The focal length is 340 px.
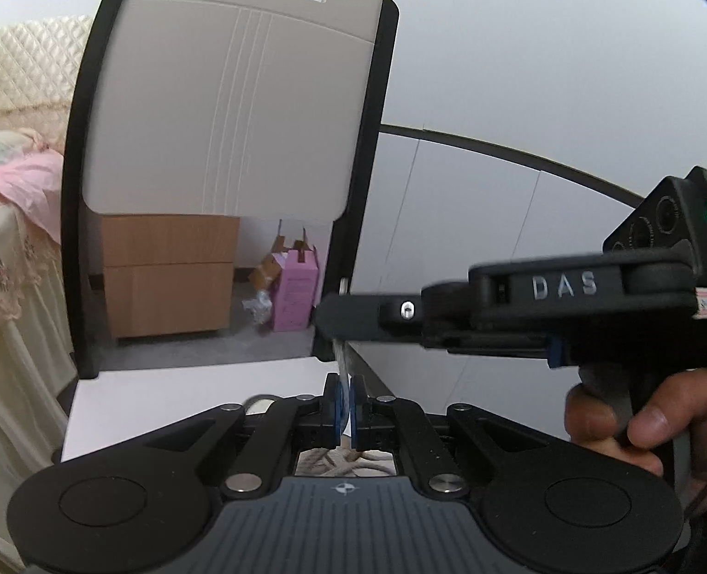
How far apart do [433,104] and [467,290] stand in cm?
80.3

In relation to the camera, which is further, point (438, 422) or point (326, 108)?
point (326, 108)

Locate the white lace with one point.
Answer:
(341,361)

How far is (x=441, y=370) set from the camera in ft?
2.543

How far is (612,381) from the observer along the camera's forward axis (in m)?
0.110

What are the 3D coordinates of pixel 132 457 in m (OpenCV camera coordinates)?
(-0.049, 0.038, 0.059)

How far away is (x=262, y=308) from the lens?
1111 mm

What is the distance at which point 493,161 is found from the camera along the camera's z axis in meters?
0.627

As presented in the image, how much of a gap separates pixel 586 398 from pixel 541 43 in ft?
2.398

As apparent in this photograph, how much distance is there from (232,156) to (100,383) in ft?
0.950

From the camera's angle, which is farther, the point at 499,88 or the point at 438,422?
the point at 499,88

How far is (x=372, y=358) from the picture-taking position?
998 millimetres

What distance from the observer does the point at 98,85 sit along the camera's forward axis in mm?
221

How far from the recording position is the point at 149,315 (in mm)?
895

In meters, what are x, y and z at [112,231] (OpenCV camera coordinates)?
(-0.633, -0.152, 0.740)

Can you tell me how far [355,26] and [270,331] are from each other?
1040mm

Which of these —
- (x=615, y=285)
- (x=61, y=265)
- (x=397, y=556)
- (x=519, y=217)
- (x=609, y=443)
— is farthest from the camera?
(x=519, y=217)

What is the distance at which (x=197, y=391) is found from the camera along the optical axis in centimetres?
34.2
